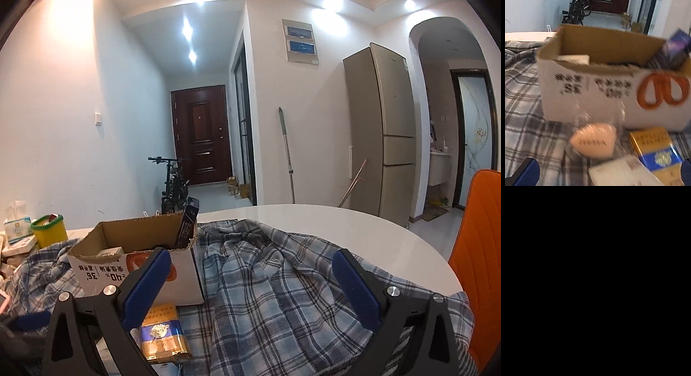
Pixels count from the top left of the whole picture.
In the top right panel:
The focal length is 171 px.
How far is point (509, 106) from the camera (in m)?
0.235
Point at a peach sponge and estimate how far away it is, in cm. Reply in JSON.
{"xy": [593, 141], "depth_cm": 17.5}
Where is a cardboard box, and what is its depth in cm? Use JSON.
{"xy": [619, 88], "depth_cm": 19.2}
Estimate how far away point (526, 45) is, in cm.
32.0
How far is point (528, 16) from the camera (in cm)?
126.9
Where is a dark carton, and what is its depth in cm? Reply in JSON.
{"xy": [677, 50], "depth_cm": 24.2}
